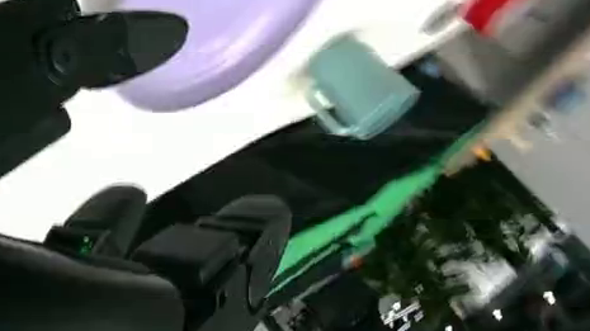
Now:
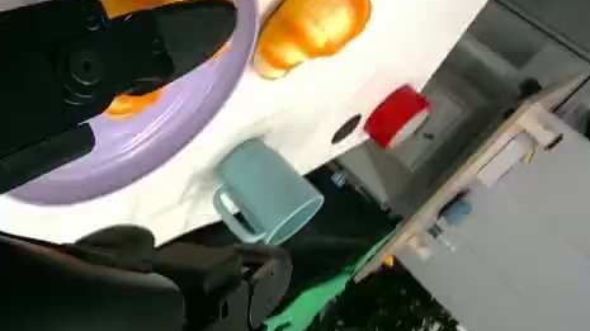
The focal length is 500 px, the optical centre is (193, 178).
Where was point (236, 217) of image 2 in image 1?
[330, 112]
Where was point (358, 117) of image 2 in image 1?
[456, 6]
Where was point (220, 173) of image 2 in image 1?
[314, 71]
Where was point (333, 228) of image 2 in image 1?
[425, 121]
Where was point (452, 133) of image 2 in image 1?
[570, 13]
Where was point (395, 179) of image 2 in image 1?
[495, 68]
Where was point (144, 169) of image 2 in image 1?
[246, 71]
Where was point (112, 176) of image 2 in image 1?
[219, 80]
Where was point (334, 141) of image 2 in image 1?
[430, 33]
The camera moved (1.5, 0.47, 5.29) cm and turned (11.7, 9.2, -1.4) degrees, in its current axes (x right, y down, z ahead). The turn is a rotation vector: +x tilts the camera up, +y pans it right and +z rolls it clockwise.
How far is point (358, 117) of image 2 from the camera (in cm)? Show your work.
In image 1: (456, 6)
Lens distortion: small
With the camera's turn undone = (456, 6) rotated by (-11.7, -9.2, 1.4) degrees = (354, 126)
Disparity in y = 126 - 117 = 9 px, too small to triangulate
Depth ≈ 71.7 cm
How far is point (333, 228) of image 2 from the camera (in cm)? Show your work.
In image 1: (425, 121)
Lens distortion: small
With the camera's turn undone = (425, 121) rotated by (-11.7, -9.2, 1.4) degrees = (333, 228)
Disparity in x = 333 - 333 = 0 px, too small to triangulate
Depth ≈ 111.3 cm
